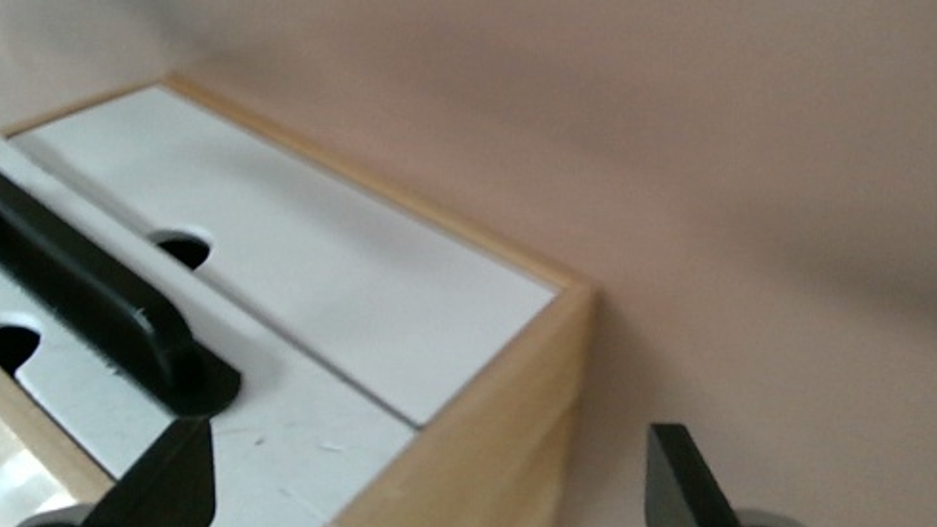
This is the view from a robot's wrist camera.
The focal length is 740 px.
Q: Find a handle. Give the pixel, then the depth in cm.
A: (84, 284), 29.1 cm
